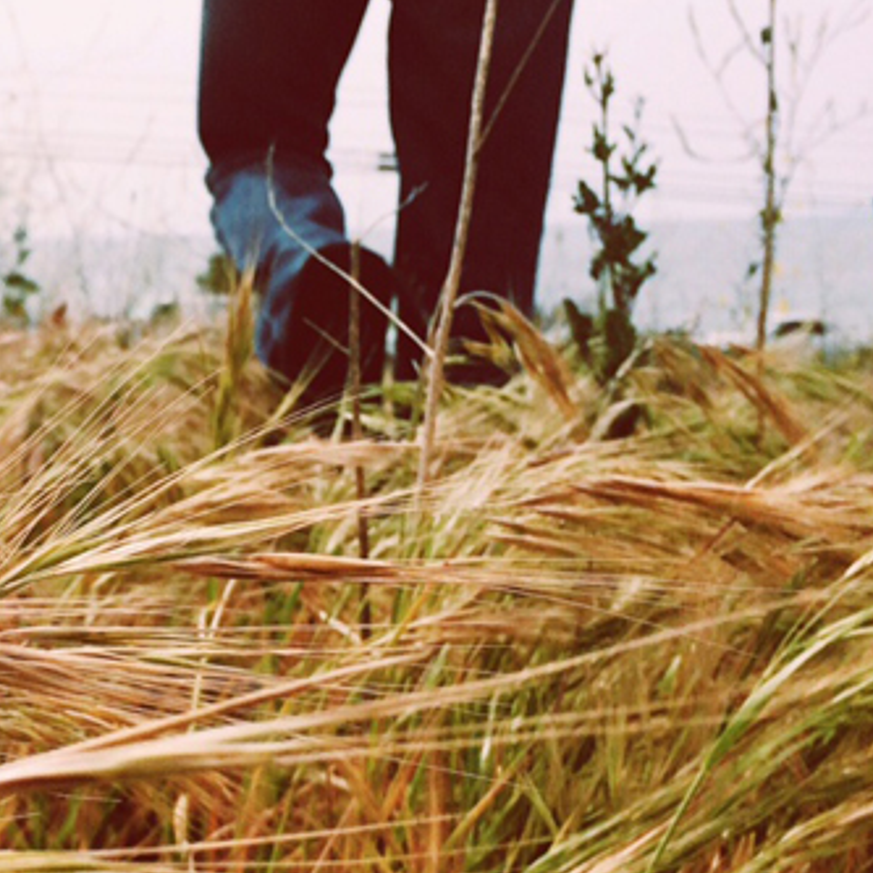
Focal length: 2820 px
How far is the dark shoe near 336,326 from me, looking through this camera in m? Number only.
3.17

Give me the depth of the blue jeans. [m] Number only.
3.19

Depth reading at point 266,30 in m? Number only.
3.26

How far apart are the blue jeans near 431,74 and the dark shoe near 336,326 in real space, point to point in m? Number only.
0.31

